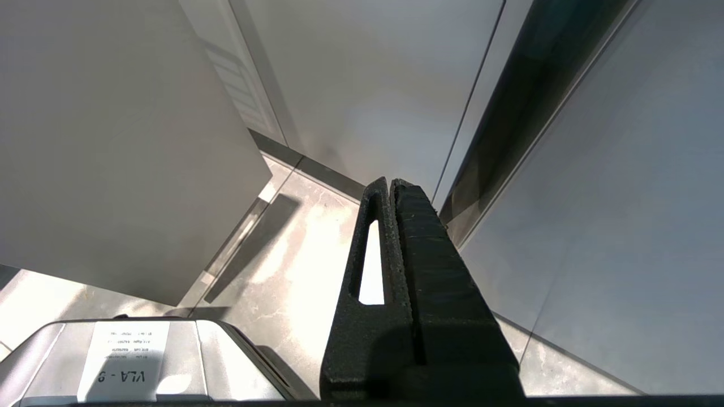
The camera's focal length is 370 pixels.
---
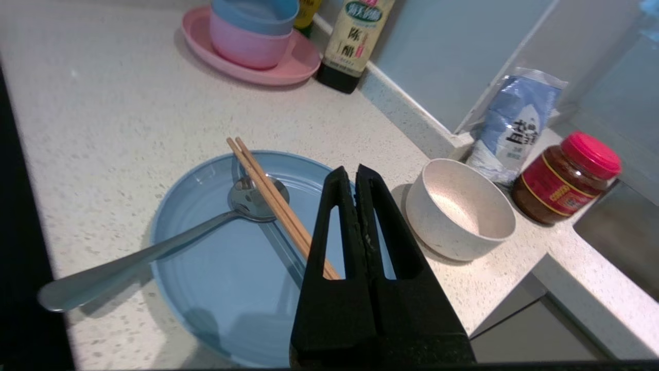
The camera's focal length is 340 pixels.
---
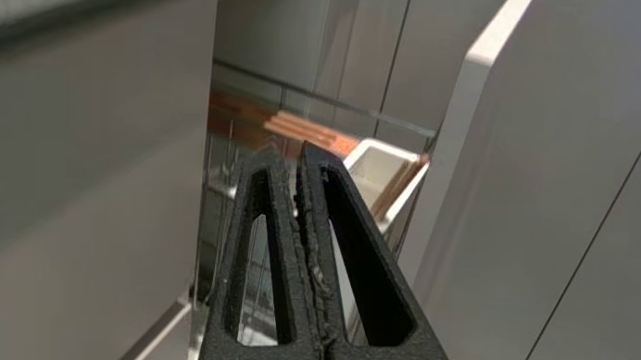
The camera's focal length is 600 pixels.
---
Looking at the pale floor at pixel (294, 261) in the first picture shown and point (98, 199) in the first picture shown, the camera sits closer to point (98, 199) in the first picture shown.
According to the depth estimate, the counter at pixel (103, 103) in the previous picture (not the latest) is 31.9 centimeters from the camera.
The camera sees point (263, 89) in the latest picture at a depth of 81.6 centimeters.
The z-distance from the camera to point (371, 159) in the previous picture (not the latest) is 42.5 centimeters.
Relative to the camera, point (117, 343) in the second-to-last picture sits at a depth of 19.4 centimeters.
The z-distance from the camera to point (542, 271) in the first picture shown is 45.9 centimeters.
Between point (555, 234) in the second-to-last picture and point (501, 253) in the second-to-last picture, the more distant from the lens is point (555, 234) in the second-to-last picture.
